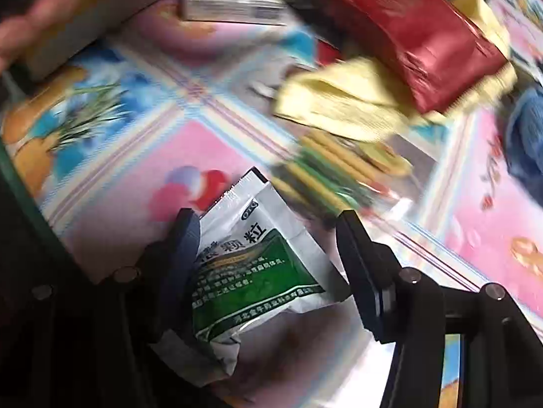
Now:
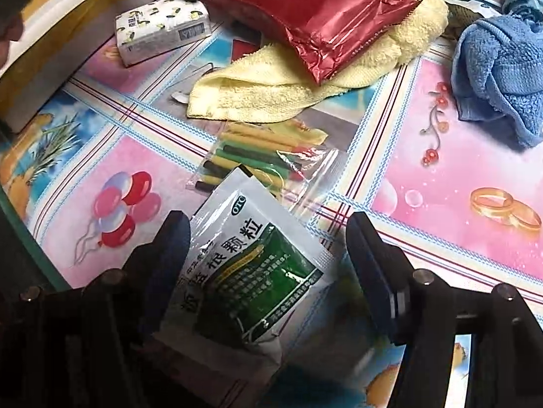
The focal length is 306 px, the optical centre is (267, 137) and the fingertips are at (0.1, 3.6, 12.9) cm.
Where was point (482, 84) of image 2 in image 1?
[536, 147]
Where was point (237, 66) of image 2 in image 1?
[332, 71]
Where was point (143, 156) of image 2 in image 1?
[217, 150]
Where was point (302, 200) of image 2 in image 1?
[389, 228]
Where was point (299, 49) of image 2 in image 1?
[409, 75]
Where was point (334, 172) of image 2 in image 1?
[416, 204]
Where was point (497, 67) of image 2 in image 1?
out of view
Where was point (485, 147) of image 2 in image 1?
[524, 201]
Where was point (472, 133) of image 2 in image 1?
[516, 187]
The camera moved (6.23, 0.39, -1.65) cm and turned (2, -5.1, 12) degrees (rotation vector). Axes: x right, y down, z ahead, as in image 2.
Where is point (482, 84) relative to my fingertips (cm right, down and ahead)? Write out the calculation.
In image 1: (536, 147)
Lens distortion: too large to triangulate
Depth by eye ≈ 14.4 cm
Right of the camera ≈ 12.5 cm
Down from the camera ≈ -3.1 cm
From the fingertips = (right, down, depth) - fingertips = (12.5, -3.1, 14.4) - (0.1, 3.6, 12.9) = (12.4, -6.7, 1.5) cm
Between the fingers? no
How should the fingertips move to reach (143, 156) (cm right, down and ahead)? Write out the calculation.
In image 1: (217, 150)
Lens distortion: too large to triangulate
Depth by eye ≈ 16.4 cm
Right of the camera ≈ -7.1 cm
Down from the camera ≈ 1.1 cm
From the fingertips = (right, down, depth) - fingertips = (-7.1, 1.1, 16.4) - (0.1, 3.6, 12.9) = (-7.2, -2.5, 3.5) cm
Between the fingers? no
